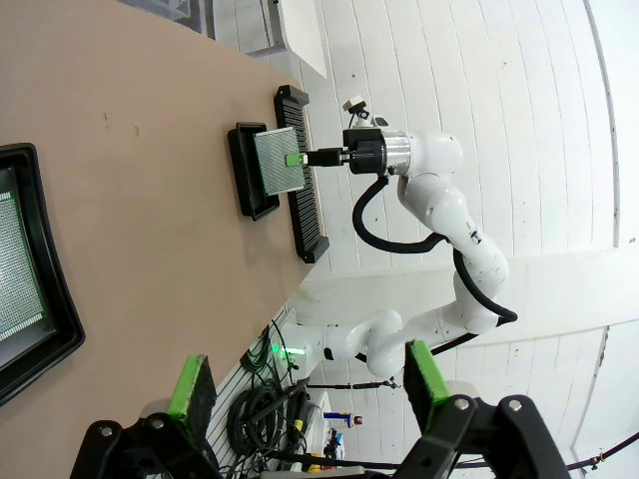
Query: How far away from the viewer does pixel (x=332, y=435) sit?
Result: Its depth is about 136.3 centimetres.
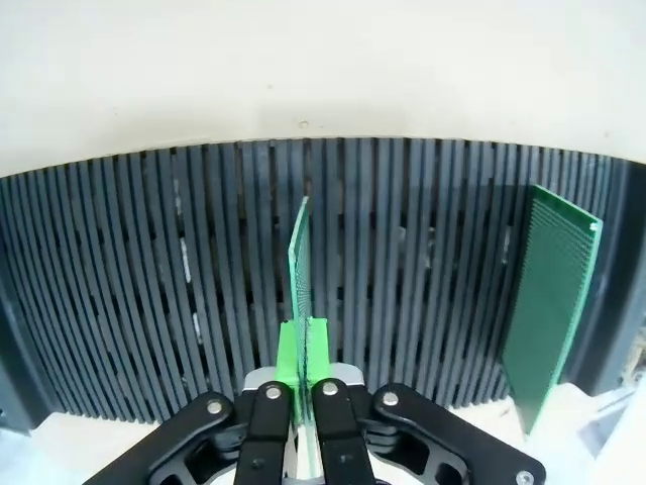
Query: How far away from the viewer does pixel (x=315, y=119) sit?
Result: Its depth is about 18.0 centimetres.
